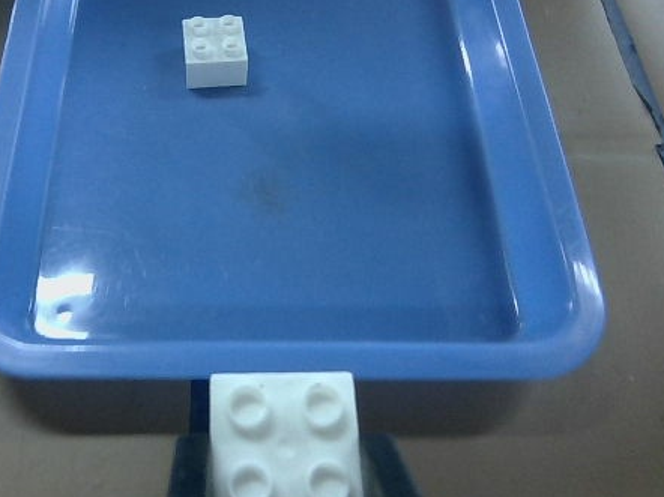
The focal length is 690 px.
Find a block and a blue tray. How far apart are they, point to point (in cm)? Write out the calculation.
Block: pixel (284, 436), depth ≈ 14.6 cm
Blue tray: pixel (361, 210), depth ≈ 33.9 cm
Gap across the image ≈ 7.1 cm
Depth gap = 33.9 − 14.6 = 19.3 cm
Total distance = √(gap across the image² + depth gap²) = √(7.1² + 19.3²) = 20.6 cm
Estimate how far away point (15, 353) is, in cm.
26.8
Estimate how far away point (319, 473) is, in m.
0.142
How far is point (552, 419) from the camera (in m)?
0.290
